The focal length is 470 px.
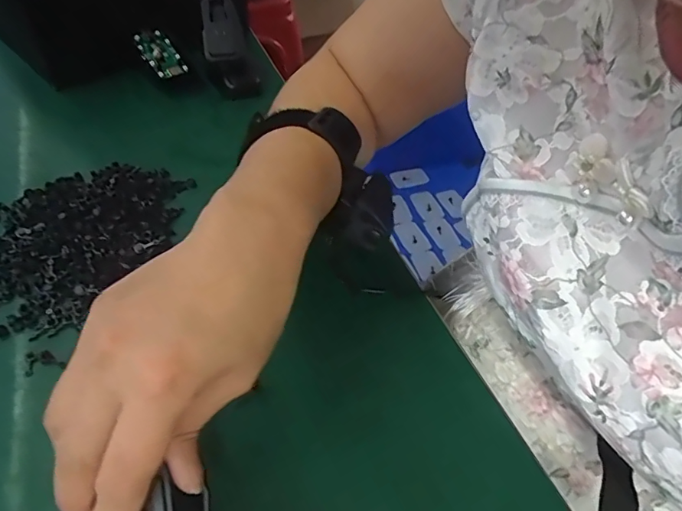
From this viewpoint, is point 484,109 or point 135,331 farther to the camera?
point 484,109

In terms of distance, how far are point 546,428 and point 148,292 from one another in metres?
0.229

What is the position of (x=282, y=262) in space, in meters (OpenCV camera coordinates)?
(-0.026, 0.003, 0.208)

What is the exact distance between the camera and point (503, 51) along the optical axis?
213 mm

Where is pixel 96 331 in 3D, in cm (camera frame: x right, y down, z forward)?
(-8.9, 2.8, 17.3)

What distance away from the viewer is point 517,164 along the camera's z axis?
219 millimetres

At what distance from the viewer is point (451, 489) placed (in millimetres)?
298

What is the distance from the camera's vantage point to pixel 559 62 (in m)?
0.207

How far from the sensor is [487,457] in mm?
300

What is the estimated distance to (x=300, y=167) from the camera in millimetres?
234

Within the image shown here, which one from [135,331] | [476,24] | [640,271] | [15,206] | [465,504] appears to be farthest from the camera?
[15,206]

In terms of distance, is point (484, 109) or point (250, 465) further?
point (250, 465)

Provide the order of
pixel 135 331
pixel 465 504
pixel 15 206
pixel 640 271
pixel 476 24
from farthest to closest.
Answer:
pixel 15 206 → pixel 465 504 → pixel 476 24 → pixel 640 271 → pixel 135 331

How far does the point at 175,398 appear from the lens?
164 millimetres

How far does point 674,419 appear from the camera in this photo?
0.171 meters

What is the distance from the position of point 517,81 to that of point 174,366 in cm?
18.8

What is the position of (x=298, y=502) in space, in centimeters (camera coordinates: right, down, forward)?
(-2.7, 15.8, 30.3)

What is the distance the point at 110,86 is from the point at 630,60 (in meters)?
0.440

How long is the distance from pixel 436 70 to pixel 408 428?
0.243 metres

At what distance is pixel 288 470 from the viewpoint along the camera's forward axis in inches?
12.10

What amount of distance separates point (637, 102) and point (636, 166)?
23 millimetres

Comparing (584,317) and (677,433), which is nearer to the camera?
(677,433)

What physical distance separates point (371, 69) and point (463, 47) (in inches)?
2.53
